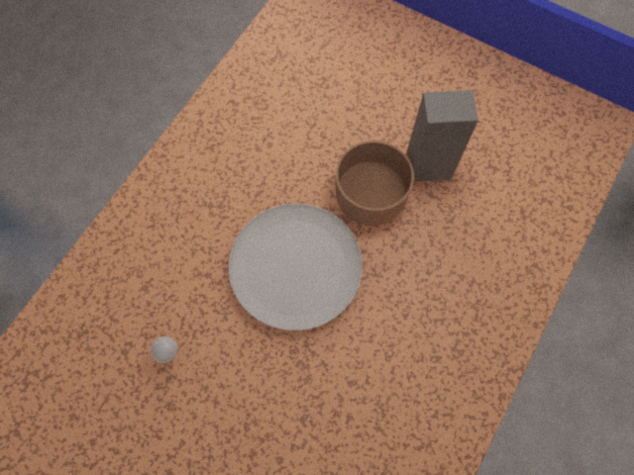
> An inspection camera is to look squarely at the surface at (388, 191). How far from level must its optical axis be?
90 deg
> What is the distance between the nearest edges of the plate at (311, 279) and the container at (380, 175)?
1.8 cm
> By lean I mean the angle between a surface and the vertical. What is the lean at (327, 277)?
90 deg
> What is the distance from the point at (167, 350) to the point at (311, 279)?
26.2 cm
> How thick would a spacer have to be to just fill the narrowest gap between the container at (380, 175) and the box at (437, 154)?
0.7 cm
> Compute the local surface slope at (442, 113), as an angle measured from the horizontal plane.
0 deg
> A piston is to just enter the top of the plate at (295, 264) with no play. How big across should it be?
22.4 cm
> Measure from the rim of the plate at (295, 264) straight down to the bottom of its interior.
1.5 cm
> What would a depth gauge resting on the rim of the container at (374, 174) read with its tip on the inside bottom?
6.6 cm
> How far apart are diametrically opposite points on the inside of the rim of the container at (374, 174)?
12.5 cm
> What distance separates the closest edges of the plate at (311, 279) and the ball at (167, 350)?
12.0 cm
